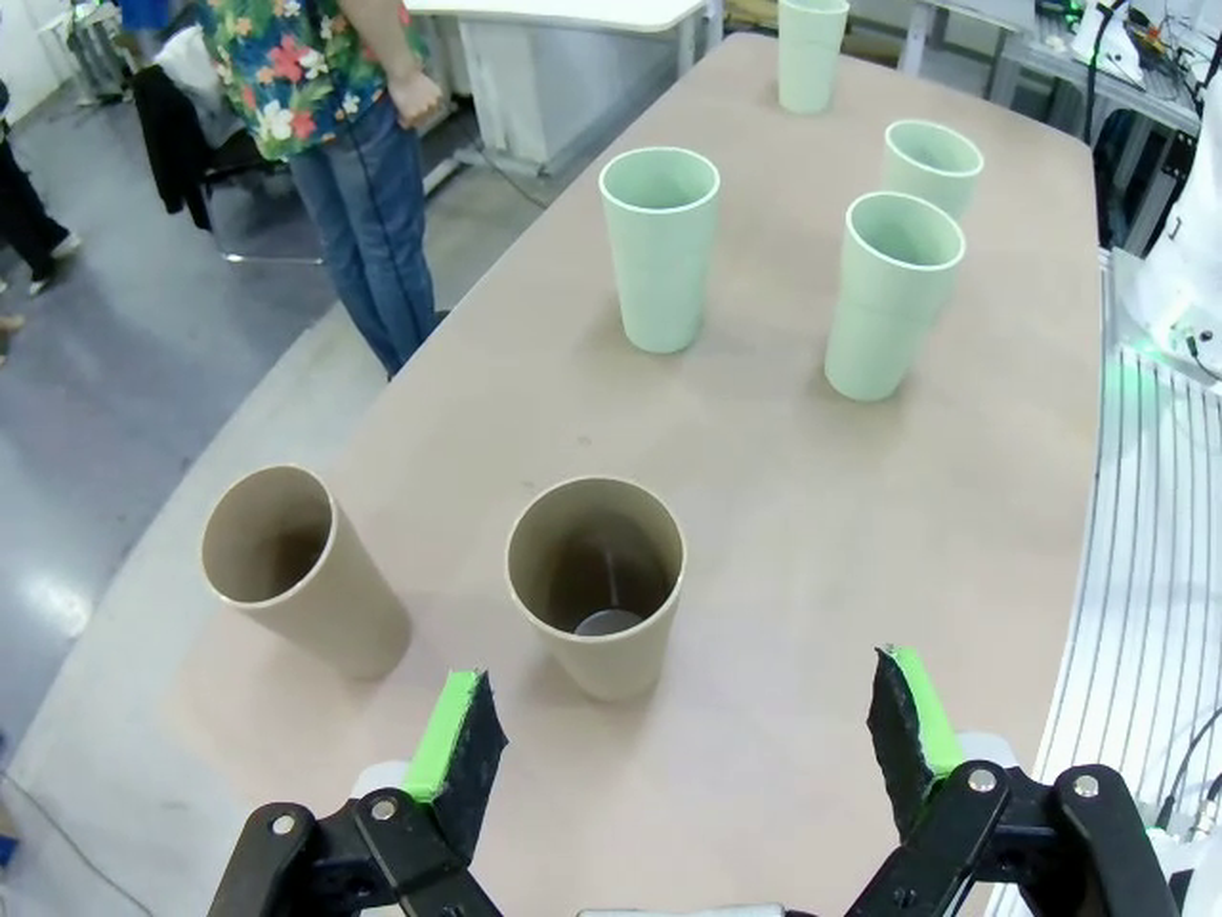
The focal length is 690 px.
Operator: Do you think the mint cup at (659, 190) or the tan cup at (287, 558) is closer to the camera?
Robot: The tan cup
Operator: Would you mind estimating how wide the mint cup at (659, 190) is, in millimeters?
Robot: About 75 mm
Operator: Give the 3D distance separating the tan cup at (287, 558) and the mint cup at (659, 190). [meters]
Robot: About 0.384 m
